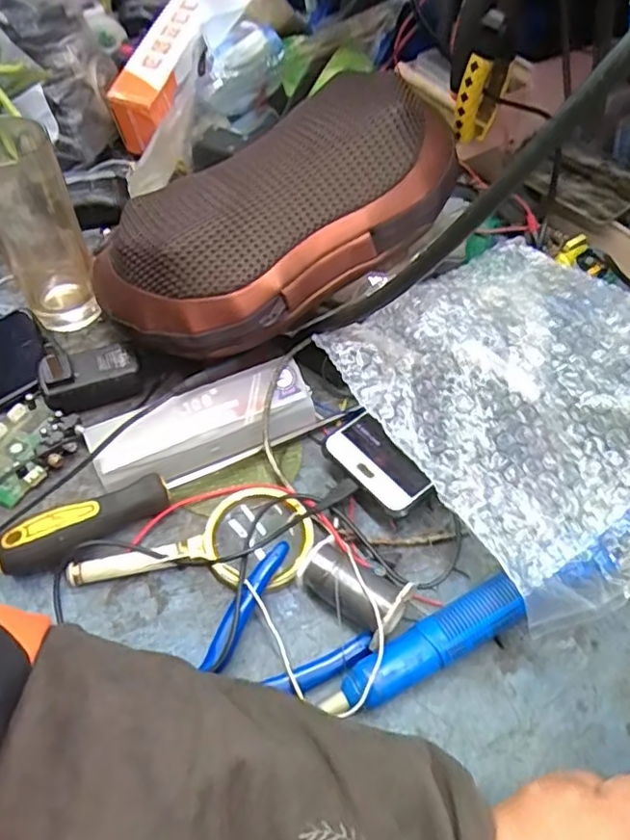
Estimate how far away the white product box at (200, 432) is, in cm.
43.1
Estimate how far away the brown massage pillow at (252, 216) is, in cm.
43.2
